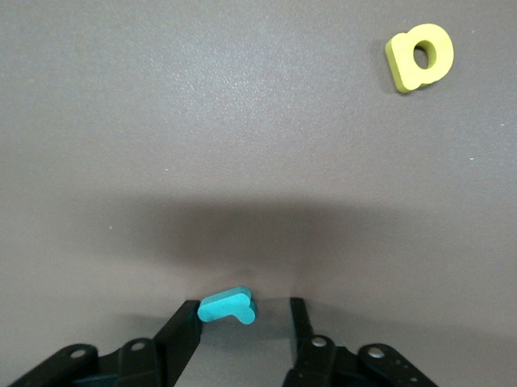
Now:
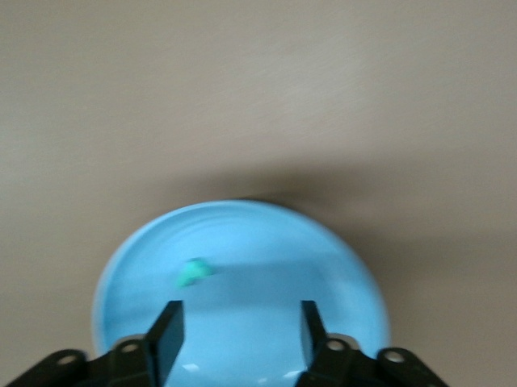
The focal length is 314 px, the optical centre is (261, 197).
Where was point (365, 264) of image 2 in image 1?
out of view
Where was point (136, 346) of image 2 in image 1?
on the gripper
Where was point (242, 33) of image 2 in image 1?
out of view
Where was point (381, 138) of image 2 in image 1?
out of view
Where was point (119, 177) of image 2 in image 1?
out of view
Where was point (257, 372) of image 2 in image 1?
out of view
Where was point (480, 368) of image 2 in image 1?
out of view
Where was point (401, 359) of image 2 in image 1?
on the gripper
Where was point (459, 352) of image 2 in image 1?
out of view
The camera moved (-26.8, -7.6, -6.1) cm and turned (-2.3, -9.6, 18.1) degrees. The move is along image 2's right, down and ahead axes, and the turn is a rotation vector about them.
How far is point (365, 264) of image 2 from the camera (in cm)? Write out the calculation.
Match in image 1: out of view, so can't triangulate
Estimated depth ≈ 21.7 cm
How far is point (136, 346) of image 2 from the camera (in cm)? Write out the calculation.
Match in image 1: it moves with the camera, so can't triangulate
Estimated depth ≈ 11.2 cm
